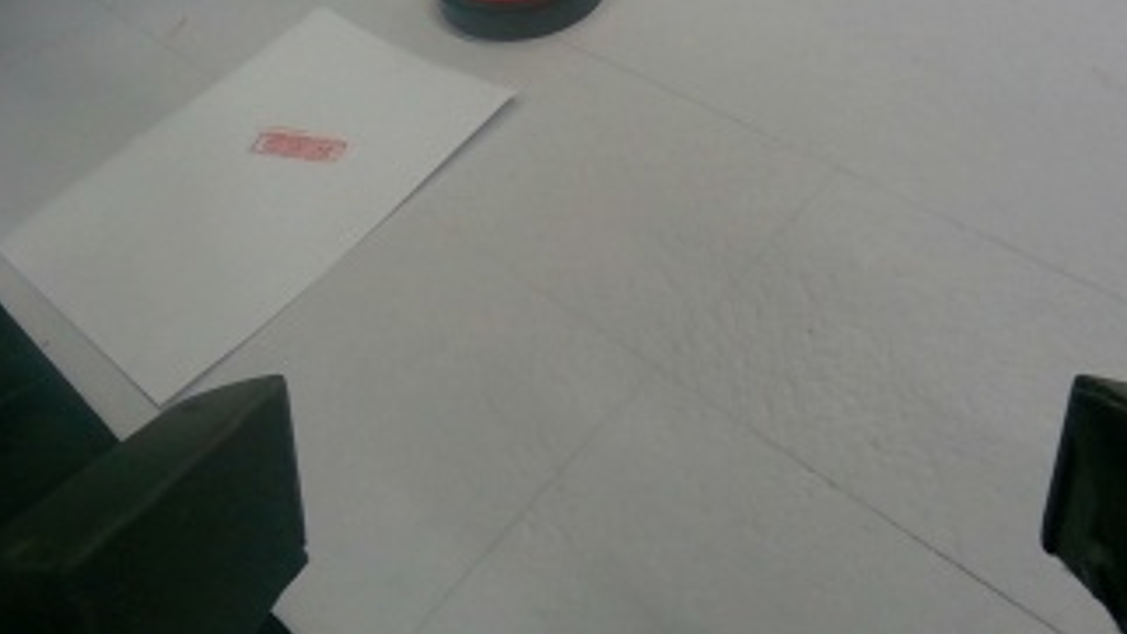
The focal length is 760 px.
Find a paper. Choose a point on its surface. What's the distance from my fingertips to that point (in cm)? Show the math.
Where the fingertips would meet: at (660, 400), depth: about 11.2 cm
Paper: at (201, 225), depth: about 25.0 cm
Forward = object depth - fingertip depth = 25.0 - 11.2 = 13.8 cm
Right of the fingertips: about -14.1 cm
Down from the fingertips: about -4.9 cm
Straight-line distance = sqrt(forward^2 + right^2 + down^2) = sqrt(13.8^2 + (-14.1)^2 + (-4.9)^2) = 20.3 cm
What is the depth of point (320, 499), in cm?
19.5
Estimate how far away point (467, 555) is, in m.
0.183
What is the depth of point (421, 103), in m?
0.273
